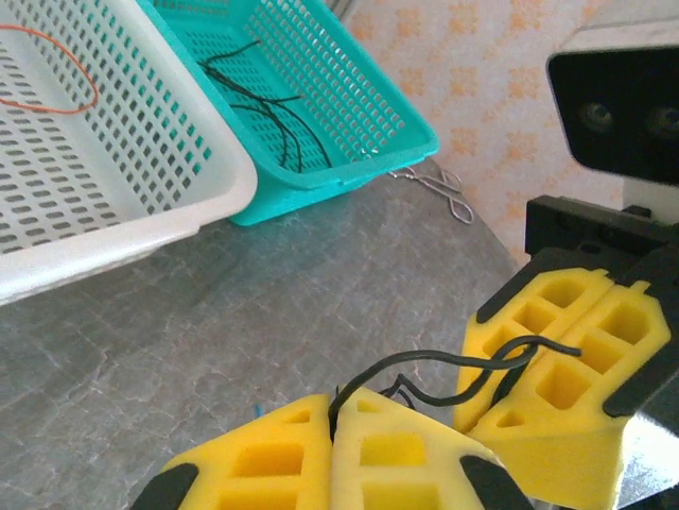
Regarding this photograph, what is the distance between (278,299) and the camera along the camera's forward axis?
1.163 feet

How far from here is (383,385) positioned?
36.4 centimetres

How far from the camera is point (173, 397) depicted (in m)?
0.266

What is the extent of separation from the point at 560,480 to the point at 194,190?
0.836 feet

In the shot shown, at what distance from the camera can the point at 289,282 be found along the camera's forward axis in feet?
1.217

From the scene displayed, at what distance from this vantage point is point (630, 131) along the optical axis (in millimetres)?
112

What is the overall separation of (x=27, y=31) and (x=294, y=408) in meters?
0.409

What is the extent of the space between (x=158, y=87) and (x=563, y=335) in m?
0.288

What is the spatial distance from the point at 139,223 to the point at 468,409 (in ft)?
0.551

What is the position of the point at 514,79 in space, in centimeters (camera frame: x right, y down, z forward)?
(27.3, -26.8, 62.9)

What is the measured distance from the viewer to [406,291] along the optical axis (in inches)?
17.86

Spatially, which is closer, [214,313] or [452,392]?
[214,313]

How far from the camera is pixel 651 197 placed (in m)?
0.138

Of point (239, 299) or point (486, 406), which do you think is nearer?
point (486, 406)

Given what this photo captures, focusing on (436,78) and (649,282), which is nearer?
(649,282)

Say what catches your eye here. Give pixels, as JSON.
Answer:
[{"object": "black cable", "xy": [456, 361]}, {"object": "red cable", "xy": [93, 86]}]

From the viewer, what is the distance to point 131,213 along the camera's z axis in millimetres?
312

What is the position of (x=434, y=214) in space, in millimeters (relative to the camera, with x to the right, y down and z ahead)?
(139, -58, 579)
